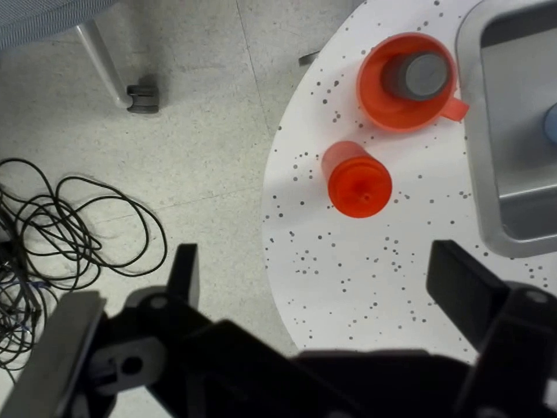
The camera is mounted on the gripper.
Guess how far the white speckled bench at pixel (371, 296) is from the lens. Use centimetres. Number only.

34.9

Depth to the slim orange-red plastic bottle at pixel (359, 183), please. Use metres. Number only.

0.205

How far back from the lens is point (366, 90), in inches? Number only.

10.4

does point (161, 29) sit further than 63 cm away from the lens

Yes

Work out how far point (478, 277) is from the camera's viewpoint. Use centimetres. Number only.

13.5

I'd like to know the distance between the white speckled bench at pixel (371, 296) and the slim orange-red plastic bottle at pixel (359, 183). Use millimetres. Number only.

170

